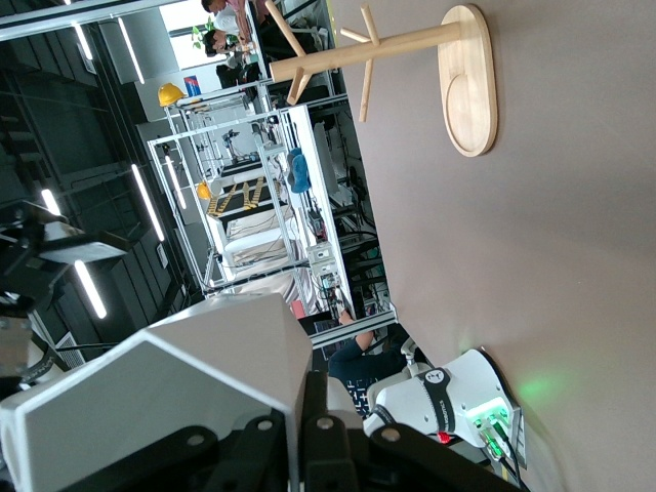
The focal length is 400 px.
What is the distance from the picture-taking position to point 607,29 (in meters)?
0.373

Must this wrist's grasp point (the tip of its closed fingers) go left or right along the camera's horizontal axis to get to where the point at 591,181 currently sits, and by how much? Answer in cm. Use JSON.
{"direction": "right", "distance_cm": 30.4}

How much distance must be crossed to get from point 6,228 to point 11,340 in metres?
0.103

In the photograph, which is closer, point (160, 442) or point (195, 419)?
point (160, 442)

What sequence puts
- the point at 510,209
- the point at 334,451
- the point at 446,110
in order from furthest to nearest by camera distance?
the point at 446,110 → the point at 510,209 → the point at 334,451

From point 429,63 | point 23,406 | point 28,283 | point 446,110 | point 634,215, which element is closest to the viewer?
point 23,406

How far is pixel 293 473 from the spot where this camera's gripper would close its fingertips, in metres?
0.043

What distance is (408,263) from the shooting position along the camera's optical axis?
3.905 ft

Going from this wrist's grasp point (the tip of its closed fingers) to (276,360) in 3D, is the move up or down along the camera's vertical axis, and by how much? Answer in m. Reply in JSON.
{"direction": "up", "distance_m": 0.019}

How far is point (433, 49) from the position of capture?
0.699m

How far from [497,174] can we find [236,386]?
588mm

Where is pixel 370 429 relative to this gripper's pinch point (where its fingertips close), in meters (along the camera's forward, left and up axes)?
(0.615, -0.090, -0.300)

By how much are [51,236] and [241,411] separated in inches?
12.06

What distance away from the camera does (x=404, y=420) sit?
0.774 m

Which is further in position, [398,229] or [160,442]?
[398,229]

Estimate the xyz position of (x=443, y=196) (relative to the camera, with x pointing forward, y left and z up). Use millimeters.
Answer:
(828, -235, 107)

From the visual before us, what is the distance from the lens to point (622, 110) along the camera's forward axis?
0.381 meters

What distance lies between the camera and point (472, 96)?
59.4cm

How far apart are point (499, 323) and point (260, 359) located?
0.695 m

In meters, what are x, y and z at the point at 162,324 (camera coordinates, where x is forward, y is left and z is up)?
(0.154, 0.066, -0.030)

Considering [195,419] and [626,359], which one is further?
[626,359]

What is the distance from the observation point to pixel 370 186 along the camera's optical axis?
1366mm

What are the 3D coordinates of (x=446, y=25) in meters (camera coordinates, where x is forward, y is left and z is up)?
(0.567, -0.167, 0.321)

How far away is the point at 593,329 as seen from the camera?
500 mm

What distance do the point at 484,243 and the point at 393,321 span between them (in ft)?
3.083

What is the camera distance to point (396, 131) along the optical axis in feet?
3.231

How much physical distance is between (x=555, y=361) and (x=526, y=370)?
10.3 centimetres
